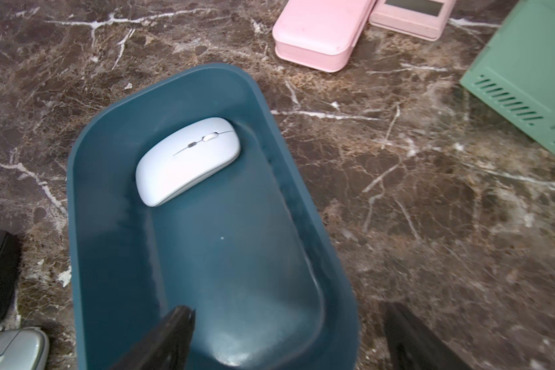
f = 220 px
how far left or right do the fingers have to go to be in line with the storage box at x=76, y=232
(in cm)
15.3 centimetres to the left
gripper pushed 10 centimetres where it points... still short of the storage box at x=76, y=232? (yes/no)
No
